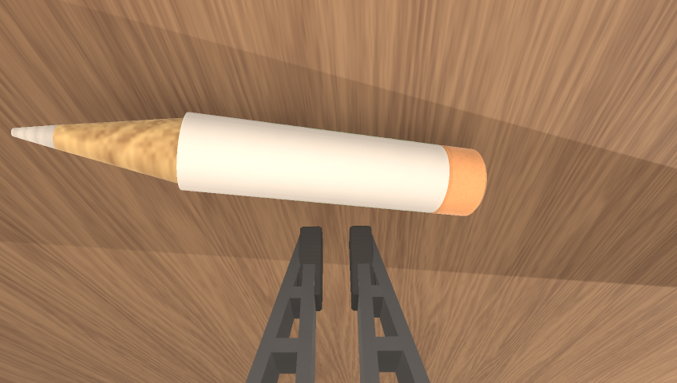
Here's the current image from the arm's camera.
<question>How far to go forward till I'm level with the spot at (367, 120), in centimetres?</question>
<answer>~1.4 cm</answer>
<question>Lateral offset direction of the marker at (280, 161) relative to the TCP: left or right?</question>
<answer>left</answer>
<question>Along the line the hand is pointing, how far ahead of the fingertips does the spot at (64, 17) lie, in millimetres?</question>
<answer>~11 mm</answer>
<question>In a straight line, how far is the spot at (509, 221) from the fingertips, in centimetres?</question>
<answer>~6.8 cm</answer>
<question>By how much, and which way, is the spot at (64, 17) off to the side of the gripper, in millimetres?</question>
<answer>53 mm left</answer>
